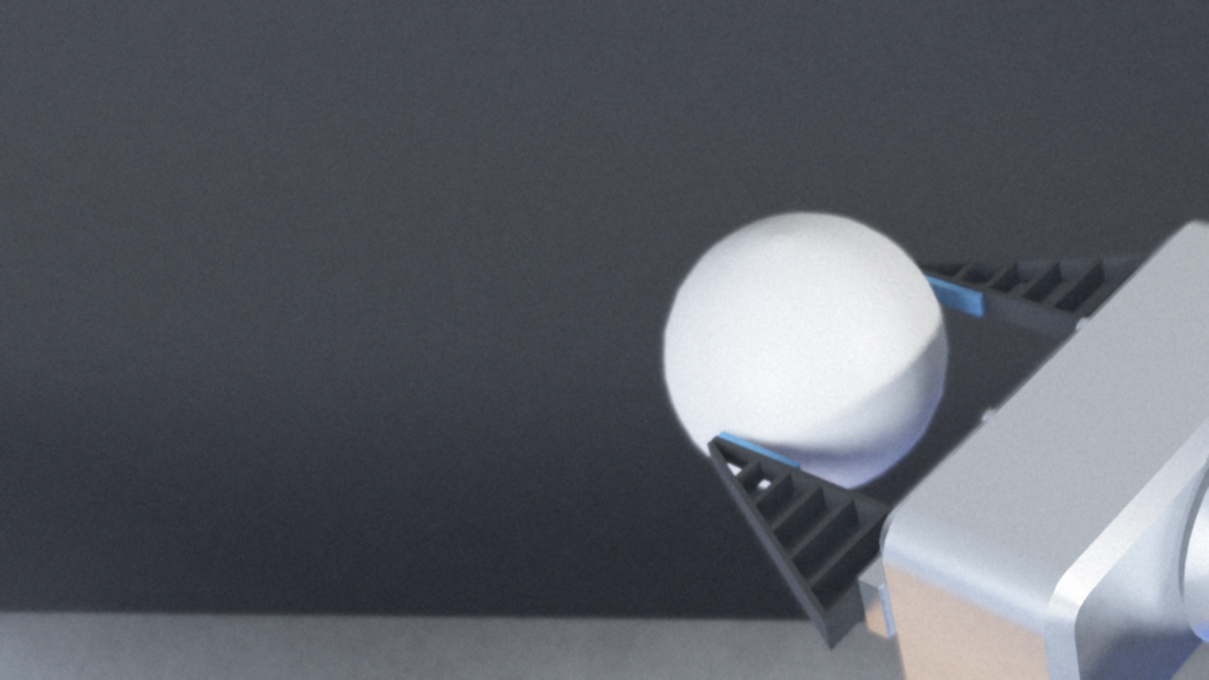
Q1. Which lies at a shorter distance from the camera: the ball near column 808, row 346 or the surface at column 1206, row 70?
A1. the ball near column 808, row 346

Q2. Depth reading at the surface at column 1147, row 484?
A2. roughly 34.9 cm

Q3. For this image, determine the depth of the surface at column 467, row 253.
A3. roughly 89.0 cm

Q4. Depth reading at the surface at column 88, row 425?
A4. roughly 106.7 cm

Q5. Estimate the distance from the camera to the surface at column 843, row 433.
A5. roughly 41.9 cm

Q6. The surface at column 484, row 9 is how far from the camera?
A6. roughly 72.2 cm

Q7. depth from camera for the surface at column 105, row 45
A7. roughly 74.3 cm

